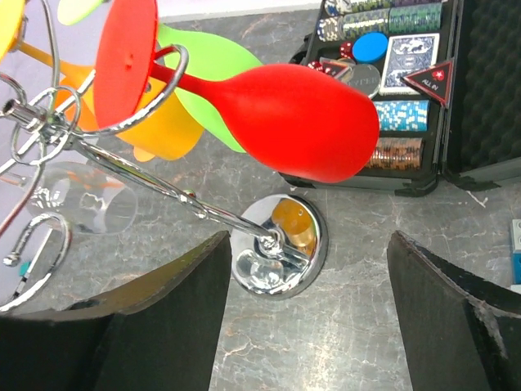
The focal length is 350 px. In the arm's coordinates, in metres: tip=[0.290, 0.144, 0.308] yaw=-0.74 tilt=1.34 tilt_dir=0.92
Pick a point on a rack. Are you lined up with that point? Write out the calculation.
Rack: pixel (280, 255)
Going straight down, the gripper lands at: (408, 313)
Error right in the image ≈ -0.152 m
Error up in the image ≈ 0.078 m
Image right, in the arm's axes = (cos(yaw), sin(yaw)) = (cos(-0.74), sin(-0.74)) = (0.738, -0.674)
Image up, in the arm's axes = (-sin(yaw), cos(yaw)) = (0.674, 0.738)
Move = error right * image right + error up * image up = -0.152 * (0.738, -0.674) + 0.078 * (0.674, 0.738) = (-0.060, 0.160) m
Goal = tip + move = (0.290, 0.144) + (-0.060, 0.160) = (0.230, 0.304) m
Length of the move = sqrt((-0.060)^2 + 0.160^2) = 0.171 m
Lined up (within 0.02 m)? 0.171 >= 0.02, so no
